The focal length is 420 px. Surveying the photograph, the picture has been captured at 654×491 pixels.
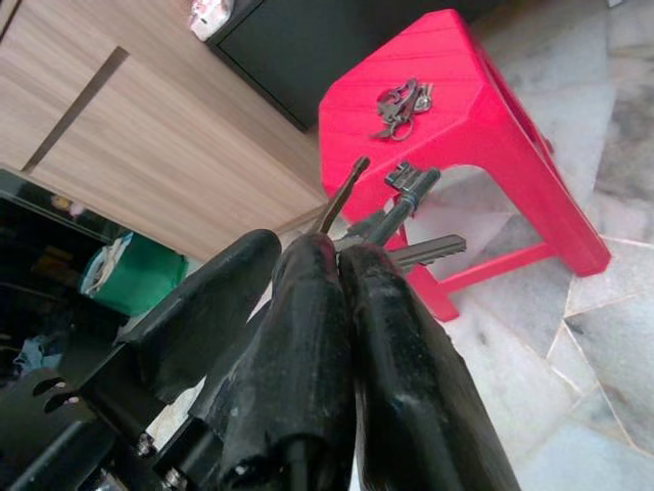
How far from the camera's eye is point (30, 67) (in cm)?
87.3

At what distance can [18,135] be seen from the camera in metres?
1.04

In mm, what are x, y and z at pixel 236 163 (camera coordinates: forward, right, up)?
(1062, -232, 203)

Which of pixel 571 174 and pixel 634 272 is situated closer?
pixel 634 272

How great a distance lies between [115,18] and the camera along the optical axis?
82.3cm

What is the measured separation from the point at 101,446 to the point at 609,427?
0.77 meters

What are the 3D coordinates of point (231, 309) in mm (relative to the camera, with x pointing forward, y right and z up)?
(113, -26, -19)

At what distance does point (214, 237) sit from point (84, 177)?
41.1cm

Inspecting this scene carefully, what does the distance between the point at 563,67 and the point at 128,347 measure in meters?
1.16

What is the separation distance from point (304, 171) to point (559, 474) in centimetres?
85.0

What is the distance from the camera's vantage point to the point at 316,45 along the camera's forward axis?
96.0cm

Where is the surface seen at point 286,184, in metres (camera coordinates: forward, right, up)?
(1.117, -0.107, 0.155)

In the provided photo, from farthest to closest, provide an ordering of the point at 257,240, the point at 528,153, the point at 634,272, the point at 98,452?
the point at 634,272 → the point at 528,153 → the point at 257,240 → the point at 98,452

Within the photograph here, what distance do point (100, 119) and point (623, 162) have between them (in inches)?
45.25

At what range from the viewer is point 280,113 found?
112.0cm

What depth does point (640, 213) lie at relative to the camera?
73.8 centimetres

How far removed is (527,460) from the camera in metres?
0.68

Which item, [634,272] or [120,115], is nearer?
[634,272]

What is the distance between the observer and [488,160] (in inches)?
21.36

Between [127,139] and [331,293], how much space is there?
43.69 inches

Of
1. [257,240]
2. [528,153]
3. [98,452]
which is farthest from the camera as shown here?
[528,153]

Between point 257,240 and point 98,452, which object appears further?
point 257,240

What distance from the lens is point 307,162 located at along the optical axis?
1.14 m
